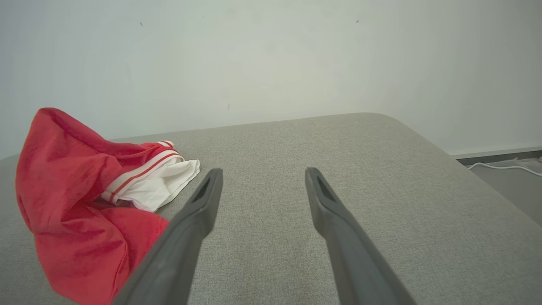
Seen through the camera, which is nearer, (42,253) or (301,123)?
(42,253)

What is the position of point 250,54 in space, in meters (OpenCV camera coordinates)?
(-0.055, -0.266, 0.567)

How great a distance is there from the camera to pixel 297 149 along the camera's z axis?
1.224 ft

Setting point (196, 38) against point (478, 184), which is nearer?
point (478, 184)

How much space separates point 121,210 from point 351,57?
63.2 cm

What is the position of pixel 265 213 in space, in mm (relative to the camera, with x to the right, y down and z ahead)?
(-6, 78, 260)

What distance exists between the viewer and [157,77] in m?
0.58

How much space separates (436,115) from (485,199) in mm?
541

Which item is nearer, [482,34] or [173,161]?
[173,161]

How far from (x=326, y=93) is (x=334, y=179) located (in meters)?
0.41

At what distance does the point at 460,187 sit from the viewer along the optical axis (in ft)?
0.95

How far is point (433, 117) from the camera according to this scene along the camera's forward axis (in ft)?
2.30

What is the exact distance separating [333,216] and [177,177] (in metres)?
0.28

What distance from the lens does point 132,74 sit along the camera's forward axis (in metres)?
0.57

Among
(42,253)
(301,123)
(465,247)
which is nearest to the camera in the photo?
(42,253)

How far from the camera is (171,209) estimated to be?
271 mm

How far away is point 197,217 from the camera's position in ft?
0.25

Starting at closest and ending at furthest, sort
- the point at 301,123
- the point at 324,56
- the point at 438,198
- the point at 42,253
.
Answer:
the point at 42,253 < the point at 438,198 < the point at 301,123 < the point at 324,56

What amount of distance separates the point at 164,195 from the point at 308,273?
194mm

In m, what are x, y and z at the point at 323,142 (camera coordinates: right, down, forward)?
(0.099, -0.018, 0.391)

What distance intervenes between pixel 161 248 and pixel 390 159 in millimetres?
365

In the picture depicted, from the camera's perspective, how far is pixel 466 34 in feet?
1.86

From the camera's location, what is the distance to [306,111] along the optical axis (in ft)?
2.17
